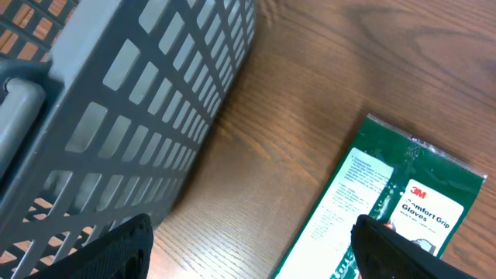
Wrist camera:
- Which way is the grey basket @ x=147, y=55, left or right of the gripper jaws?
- left
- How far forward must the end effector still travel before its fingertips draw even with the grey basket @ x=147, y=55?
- 91 mm
